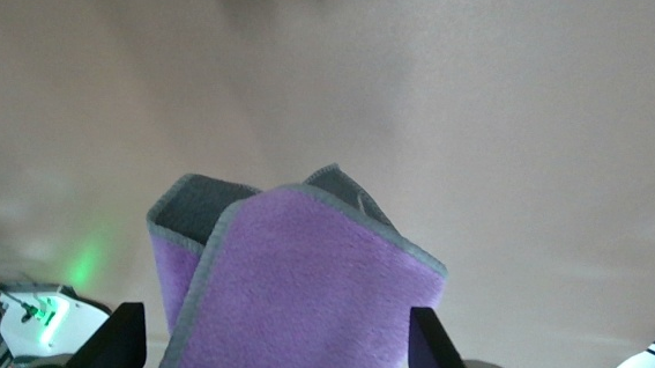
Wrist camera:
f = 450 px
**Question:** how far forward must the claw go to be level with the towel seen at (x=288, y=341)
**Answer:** 1.4 cm.

